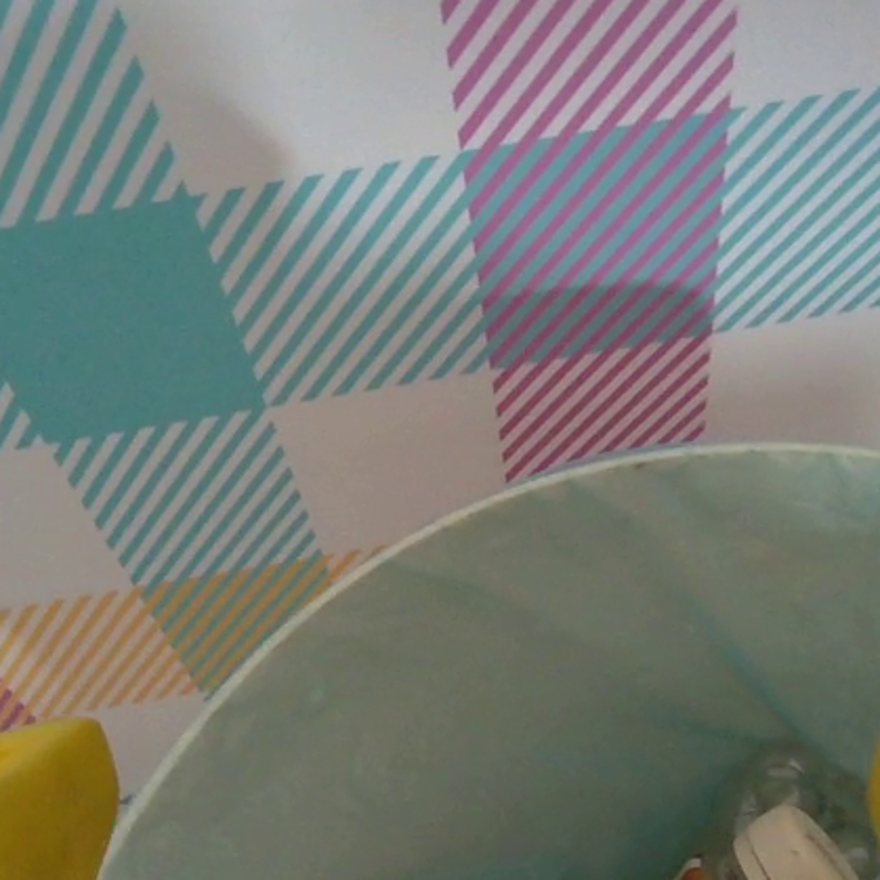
Which way to the white cap from the tool tip, left or right? Format: JSON
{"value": "right"}
How far do the arm's fingertips sit from the bag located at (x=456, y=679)? Answer in mm. Format: JSON
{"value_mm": 108}
how far forward along the gripper's pointing direction is the white cap relative to the finger tips
Answer in mm. Format: JSON
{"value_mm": 85}
What vertical jog, in the gripper frame, puts the fingertips in line with the white cap? Answer in mm. Format: JSON Positive means up.
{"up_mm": -130}
